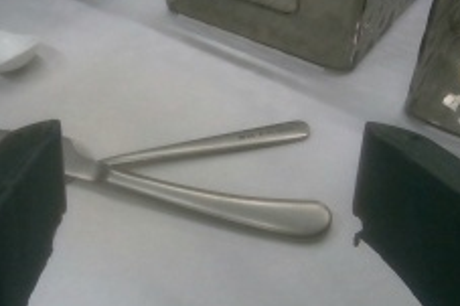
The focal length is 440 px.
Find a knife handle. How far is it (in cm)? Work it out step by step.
Position in the image: (290, 217)
Edges: (126, 190), (328, 222)
Apparent size = sqrt((328 - 126)**2 + (222 - 190)**2) = 205 px
Real size ~ 9.8 cm
Depth = focal length * real size / apparent size = 440 * 9.8 / 205 = 21.0 cm
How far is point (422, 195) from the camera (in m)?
0.078
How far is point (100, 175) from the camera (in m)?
0.235
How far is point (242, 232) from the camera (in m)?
0.201
